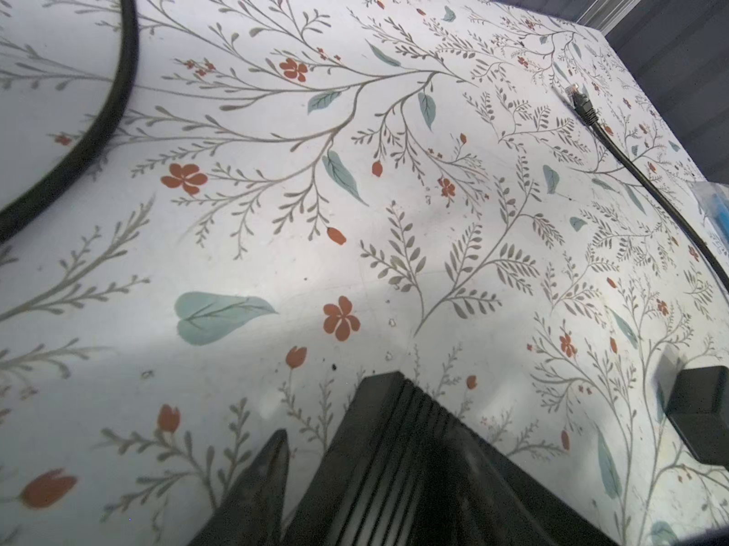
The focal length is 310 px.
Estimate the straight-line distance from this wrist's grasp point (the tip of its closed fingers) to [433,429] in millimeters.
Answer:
22

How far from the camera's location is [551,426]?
0.505ft

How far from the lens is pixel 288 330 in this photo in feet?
0.387

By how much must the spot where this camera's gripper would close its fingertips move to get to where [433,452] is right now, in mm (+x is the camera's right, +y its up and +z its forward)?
(21, -2, 2)

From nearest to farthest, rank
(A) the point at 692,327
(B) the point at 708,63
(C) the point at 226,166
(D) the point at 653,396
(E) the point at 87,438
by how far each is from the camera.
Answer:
(E) the point at 87,438
(C) the point at 226,166
(D) the point at 653,396
(A) the point at 692,327
(B) the point at 708,63

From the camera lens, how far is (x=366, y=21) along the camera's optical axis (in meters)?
0.217

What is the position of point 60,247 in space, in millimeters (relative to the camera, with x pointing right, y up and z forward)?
(-96, 8, 99)

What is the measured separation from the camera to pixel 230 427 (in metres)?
0.100

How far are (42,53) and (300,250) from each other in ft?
0.386

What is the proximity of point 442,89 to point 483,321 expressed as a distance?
6.49 inches

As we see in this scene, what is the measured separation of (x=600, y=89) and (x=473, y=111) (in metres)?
0.274

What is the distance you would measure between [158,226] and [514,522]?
0.132 metres

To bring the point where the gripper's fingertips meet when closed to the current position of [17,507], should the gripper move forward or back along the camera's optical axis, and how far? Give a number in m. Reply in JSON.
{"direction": "back", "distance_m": 0.018}

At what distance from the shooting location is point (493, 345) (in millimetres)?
158

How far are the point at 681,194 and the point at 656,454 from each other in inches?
13.42

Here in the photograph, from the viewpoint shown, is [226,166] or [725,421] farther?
[725,421]

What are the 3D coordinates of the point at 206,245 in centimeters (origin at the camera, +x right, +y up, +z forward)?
(-6.0, 1.0, 11.7)

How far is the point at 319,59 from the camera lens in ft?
0.596

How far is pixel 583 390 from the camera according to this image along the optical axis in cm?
17.3

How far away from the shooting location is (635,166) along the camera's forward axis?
0.321m

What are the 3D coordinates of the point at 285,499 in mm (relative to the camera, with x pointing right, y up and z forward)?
(-25, -68, 99)

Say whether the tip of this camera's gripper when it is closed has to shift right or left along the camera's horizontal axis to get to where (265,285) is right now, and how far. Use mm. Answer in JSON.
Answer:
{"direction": "left", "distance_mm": 39}

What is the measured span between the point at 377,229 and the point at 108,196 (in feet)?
0.349

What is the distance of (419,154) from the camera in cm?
18.9

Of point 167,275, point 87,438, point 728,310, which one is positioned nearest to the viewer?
point 87,438

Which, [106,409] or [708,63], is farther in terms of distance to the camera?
[708,63]
